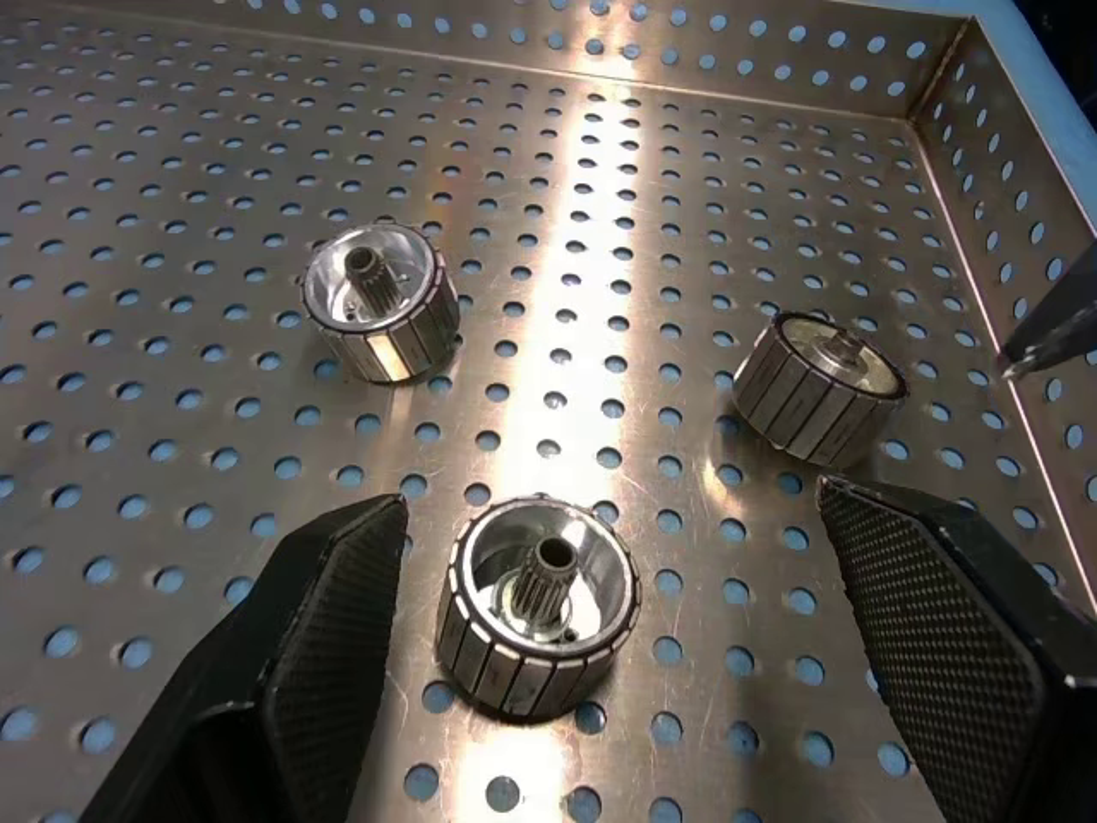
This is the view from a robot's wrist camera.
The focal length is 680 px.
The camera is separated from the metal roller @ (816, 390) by 15.0 cm.
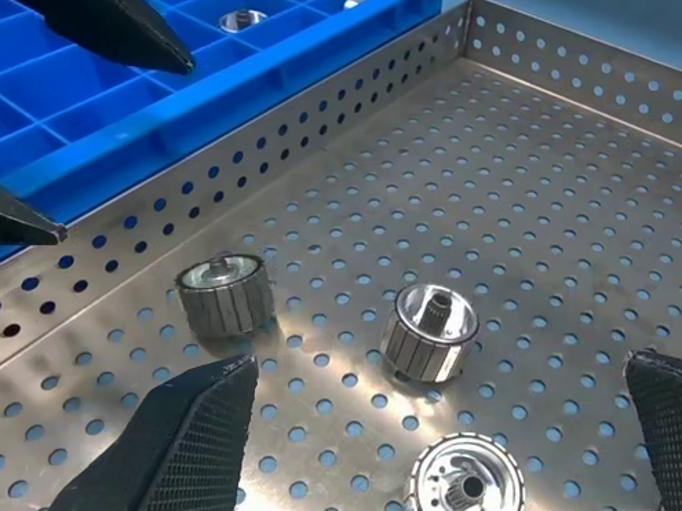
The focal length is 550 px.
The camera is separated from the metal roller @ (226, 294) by 22.6 cm.
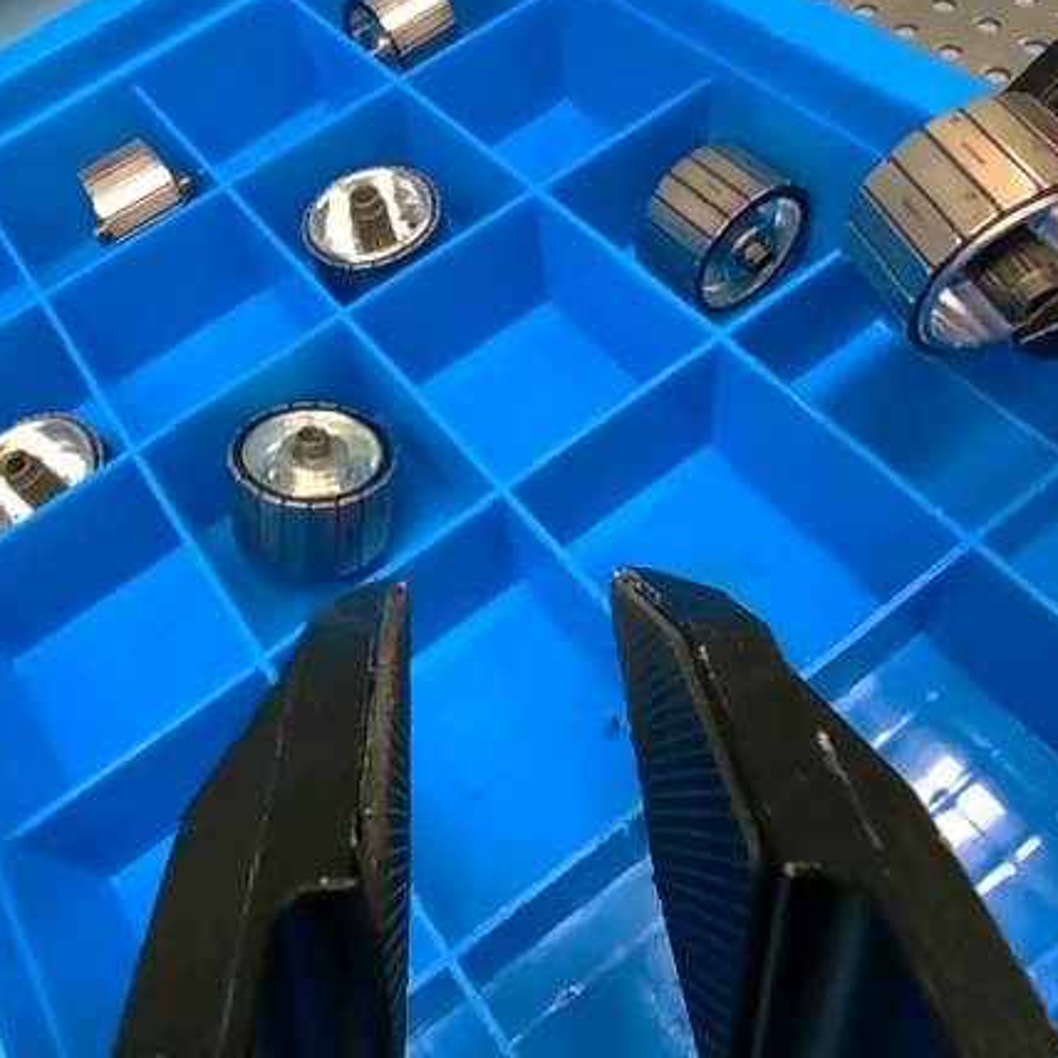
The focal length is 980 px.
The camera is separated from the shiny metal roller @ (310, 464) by 19.7 cm.
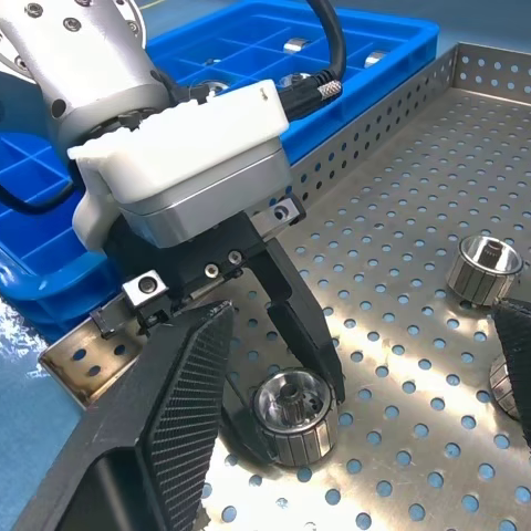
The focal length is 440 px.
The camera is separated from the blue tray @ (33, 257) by 25.0 cm.
